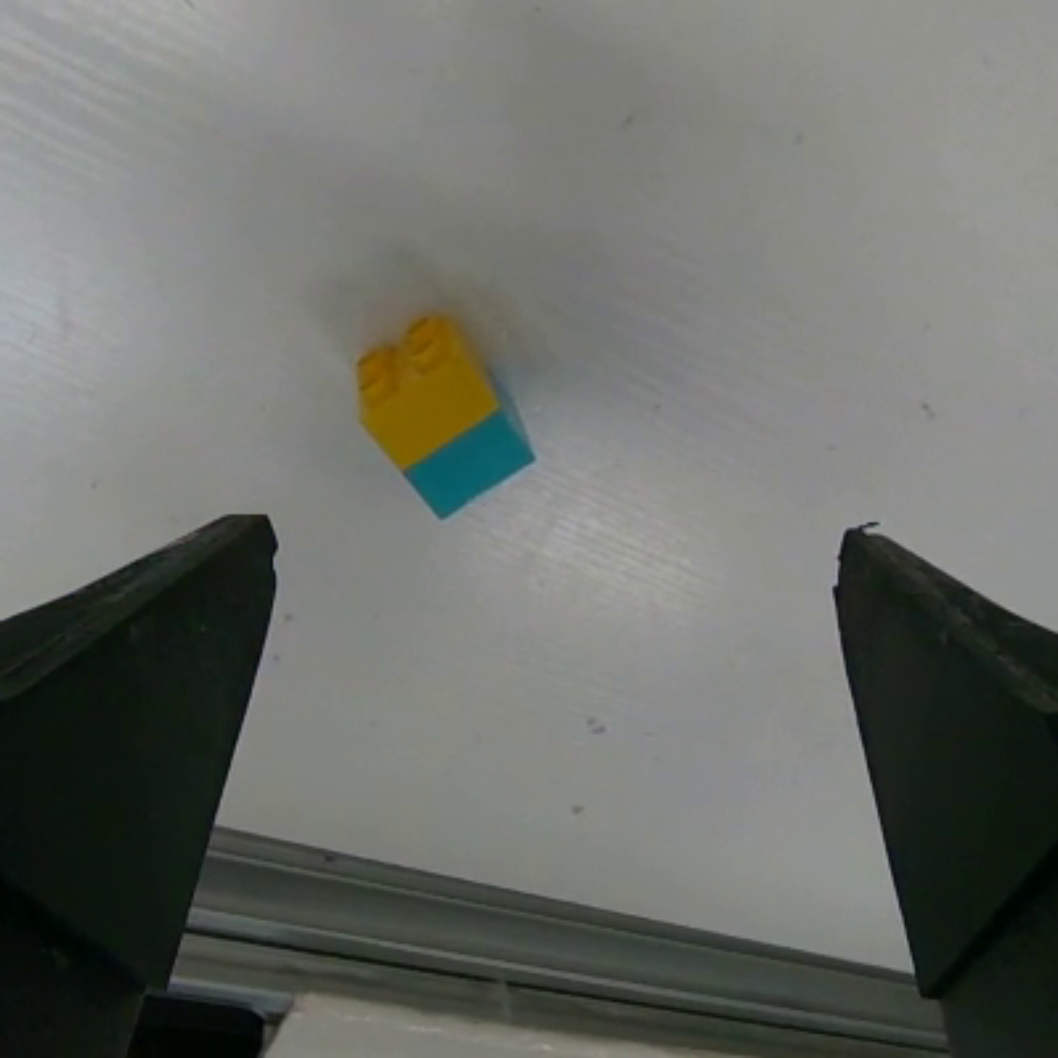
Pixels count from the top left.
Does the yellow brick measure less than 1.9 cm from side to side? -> No.
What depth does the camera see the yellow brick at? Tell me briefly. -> From the lens, the yellow brick is about 26.9 cm away.
